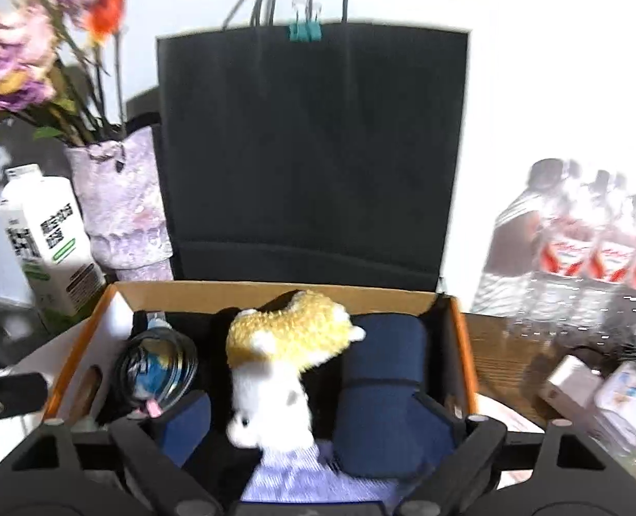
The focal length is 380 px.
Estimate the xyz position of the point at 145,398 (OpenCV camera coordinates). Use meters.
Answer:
(-0.147, 0.115, 0.285)

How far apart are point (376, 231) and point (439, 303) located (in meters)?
0.079

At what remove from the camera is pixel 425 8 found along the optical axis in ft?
0.934

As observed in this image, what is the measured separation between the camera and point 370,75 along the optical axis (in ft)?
0.818

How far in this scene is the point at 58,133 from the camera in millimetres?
299

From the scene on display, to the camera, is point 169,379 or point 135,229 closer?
point 169,379

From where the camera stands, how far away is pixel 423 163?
0.265 metres

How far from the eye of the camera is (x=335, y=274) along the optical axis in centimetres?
33.5

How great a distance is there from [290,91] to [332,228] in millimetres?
117

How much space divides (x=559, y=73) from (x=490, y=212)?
0.172m

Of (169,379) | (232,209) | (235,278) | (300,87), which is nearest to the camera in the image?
(300,87)

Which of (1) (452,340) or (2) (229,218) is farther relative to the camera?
(2) (229,218)

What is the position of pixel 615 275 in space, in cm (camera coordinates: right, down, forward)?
(32.0, 0.6, 32.2)

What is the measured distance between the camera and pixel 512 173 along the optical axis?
0.353m

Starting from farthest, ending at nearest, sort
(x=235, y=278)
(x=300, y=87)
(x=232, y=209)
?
(x=235, y=278)
(x=232, y=209)
(x=300, y=87)

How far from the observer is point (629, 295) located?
34.0cm

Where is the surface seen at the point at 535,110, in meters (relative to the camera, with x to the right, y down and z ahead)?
(0.209, -0.149, 0.310)

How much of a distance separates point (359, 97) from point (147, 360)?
0.924 feet

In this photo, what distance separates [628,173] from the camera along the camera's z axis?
0.302 meters

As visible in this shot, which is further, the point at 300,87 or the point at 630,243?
the point at 630,243

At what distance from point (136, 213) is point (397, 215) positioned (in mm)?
247

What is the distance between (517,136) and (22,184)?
500 millimetres

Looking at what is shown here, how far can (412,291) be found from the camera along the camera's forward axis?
309 millimetres
